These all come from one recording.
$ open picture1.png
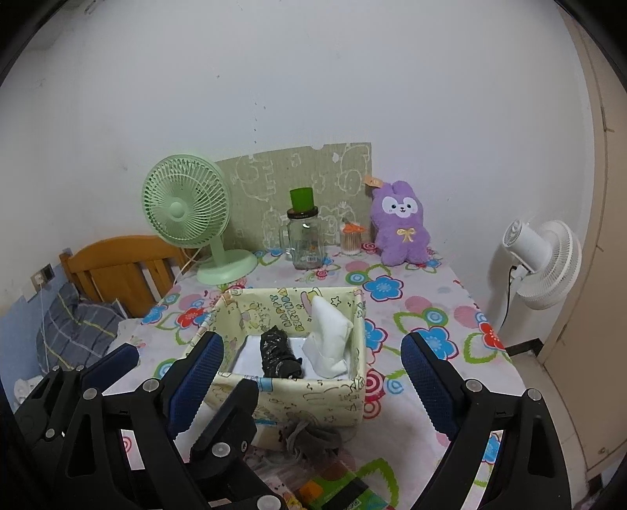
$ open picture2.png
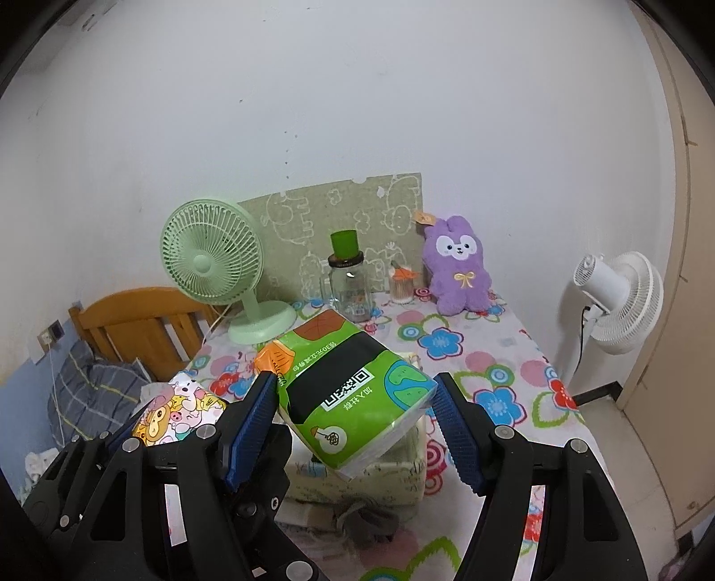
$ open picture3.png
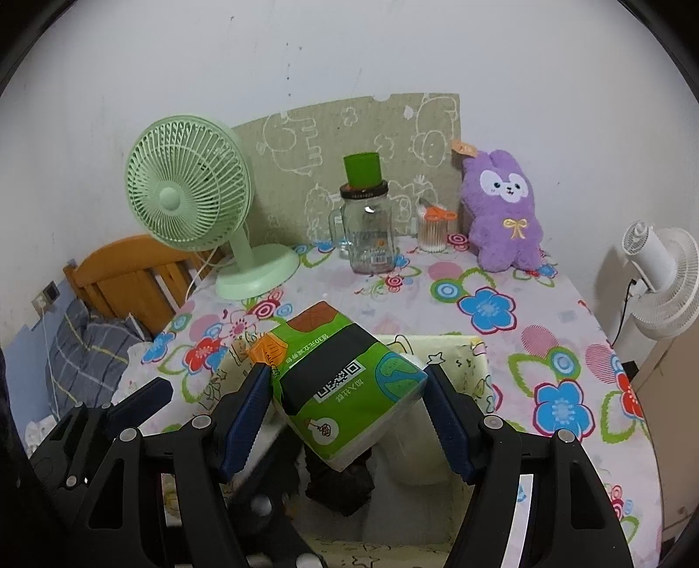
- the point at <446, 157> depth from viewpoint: 42.4 cm
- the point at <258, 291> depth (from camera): 44.1 cm
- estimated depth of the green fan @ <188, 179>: 27.5 cm
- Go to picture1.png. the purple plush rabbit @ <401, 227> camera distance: 52.5 cm
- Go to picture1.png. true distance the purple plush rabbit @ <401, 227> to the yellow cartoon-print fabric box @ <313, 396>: 44.0 cm
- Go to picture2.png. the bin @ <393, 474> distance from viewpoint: 19.1 cm
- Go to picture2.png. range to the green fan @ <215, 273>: 44.5 cm
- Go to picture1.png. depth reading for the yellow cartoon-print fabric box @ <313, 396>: 19.8 cm
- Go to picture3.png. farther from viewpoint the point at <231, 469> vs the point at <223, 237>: the point at <223, 237>
